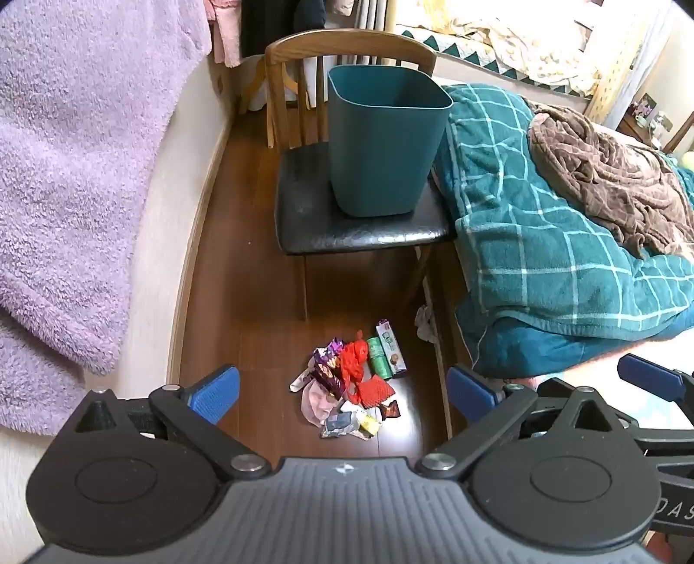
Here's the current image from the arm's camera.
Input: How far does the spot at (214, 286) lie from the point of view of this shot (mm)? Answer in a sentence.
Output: The spot at (214, 286) has a depth from the camera of 1205 mm.
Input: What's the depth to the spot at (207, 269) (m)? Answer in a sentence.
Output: The spot at (207, 269) lies at roughly 1.238 m from the camera.
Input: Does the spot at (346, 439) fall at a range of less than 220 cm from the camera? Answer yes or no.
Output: Yes
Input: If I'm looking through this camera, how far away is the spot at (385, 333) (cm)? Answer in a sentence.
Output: Relative to the camera, the spot at (385, 333) sits at a depth of 107.1 cm.
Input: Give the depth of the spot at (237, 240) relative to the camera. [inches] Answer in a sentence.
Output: The distance between the lens and the spot at (237, 240) is 51.8 in.
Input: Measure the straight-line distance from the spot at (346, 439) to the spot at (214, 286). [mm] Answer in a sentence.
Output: A string stretched from the spot at (346, 439) to the spot at (214, 286) would measure 753 mm.
